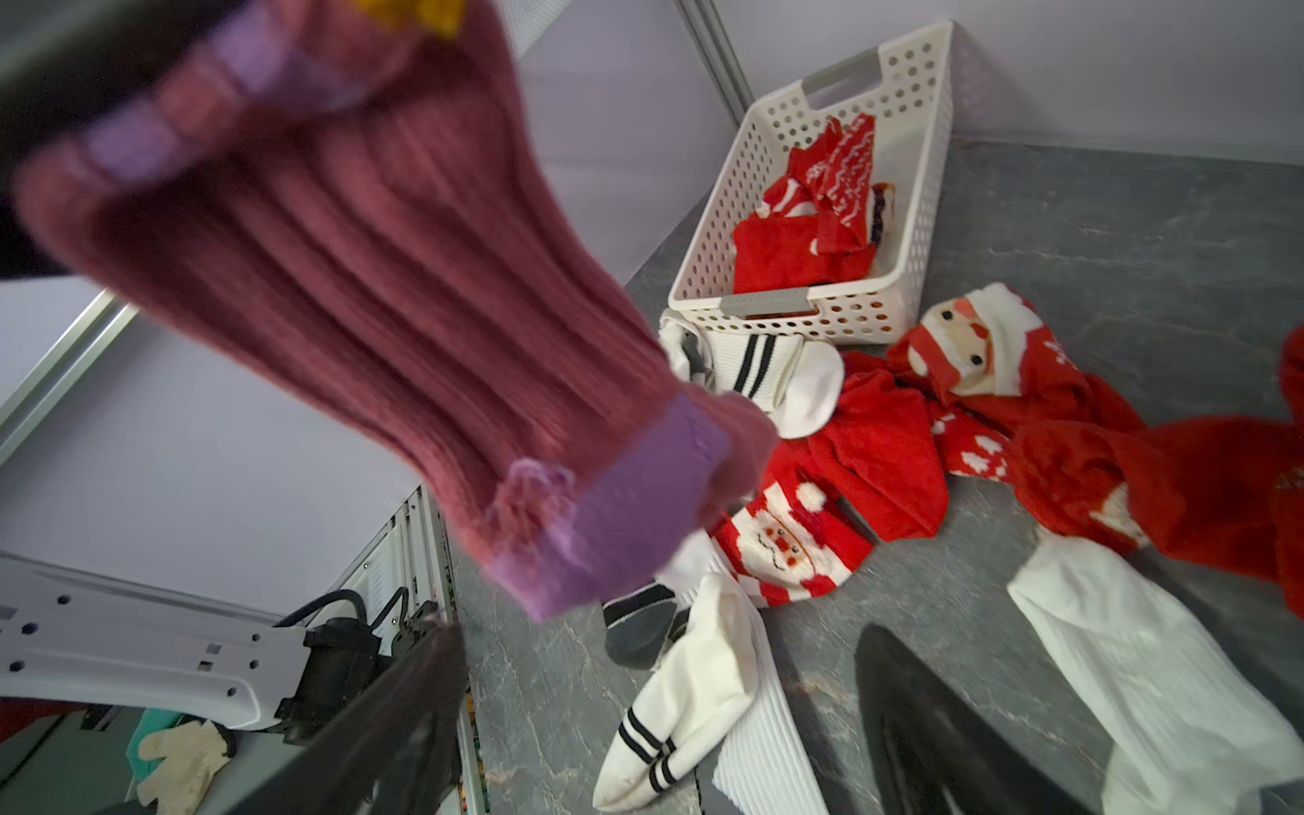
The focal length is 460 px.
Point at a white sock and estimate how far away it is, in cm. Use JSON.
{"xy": [695, 697], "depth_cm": 29.9}
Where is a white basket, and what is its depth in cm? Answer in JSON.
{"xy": [866, 310], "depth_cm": 34.5}
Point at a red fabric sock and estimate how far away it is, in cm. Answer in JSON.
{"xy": [1192, 487], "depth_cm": 21.7}
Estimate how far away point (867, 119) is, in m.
0.358
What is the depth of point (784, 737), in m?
0.269
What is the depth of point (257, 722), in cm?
33.9
